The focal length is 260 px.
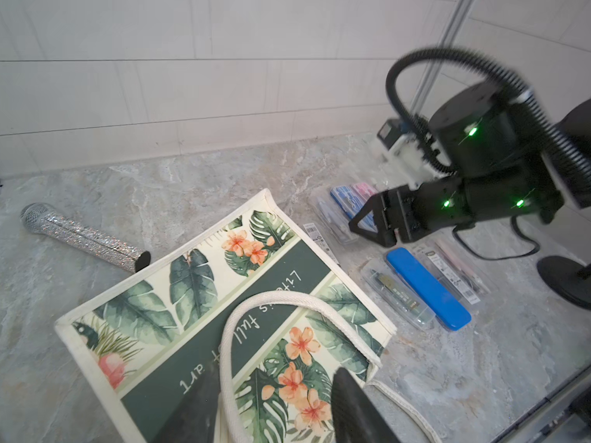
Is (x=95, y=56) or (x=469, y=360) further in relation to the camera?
(x=95, y=56)

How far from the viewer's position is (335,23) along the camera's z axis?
632 millimetres

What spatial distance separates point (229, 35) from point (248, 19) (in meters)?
0.048

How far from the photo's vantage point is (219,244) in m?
0.328

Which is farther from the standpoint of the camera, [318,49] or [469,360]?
[318,49]

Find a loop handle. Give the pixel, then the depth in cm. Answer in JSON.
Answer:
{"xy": [275, 295], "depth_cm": 31.3}

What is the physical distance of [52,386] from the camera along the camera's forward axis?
28.0 centimetres

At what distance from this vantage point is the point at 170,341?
25.5 centimetres

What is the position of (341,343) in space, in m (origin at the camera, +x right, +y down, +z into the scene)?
(0.053, 0.137, 0.310)

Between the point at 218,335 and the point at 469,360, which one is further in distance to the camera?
the point at 469,360

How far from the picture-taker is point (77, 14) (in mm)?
422

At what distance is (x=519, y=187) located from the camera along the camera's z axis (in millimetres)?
257

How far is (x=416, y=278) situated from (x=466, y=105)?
0.303 m

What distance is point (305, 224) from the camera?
525 mm

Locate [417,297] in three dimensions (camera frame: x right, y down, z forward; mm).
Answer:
(204, 121, 455)

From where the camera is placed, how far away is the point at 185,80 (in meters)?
0.560

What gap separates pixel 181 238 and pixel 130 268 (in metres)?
0.094

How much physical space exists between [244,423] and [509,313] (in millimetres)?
468
